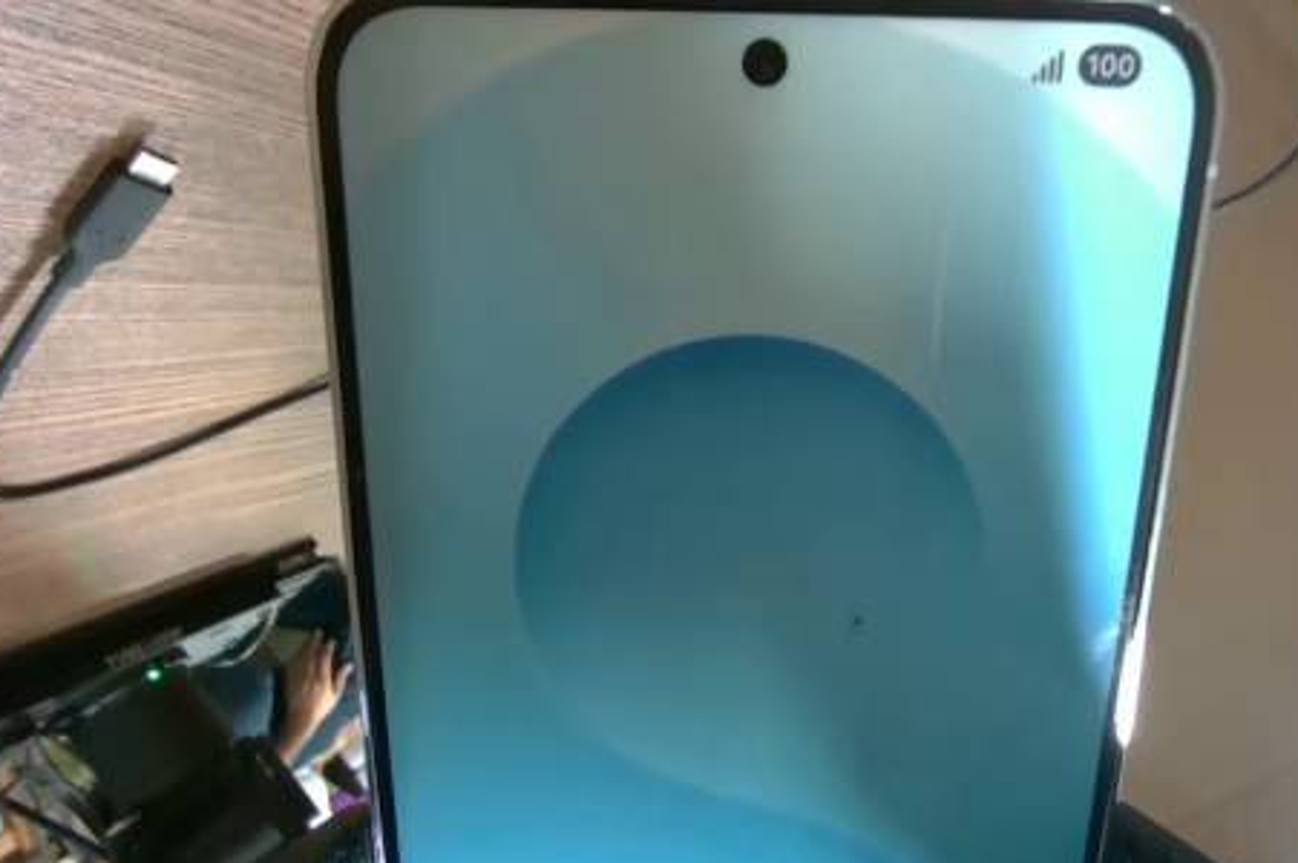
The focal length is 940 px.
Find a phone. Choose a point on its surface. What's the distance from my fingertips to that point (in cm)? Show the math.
Where the fingertips would meet: pixel (732, 850), depth ≈ 9.5 cm
Phone: pixel (761, 245), depth ≈ 7.4 cm
Ahead = object depth - fingertip depth = 7.4 - 9.5 = -2.1 cm
Right of the fingertips ≈ 0.2 cm
Down from the fingertips ≈ -5.5 cm
Total distance = sqrt(ahead^2 + right^2 + down^2) = sqrt((-2.1)^2 + 0.2^2 + (-5.5)^2) = 5.9 cm
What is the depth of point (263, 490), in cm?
44.8
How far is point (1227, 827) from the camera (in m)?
0.866
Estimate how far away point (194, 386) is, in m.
0.309
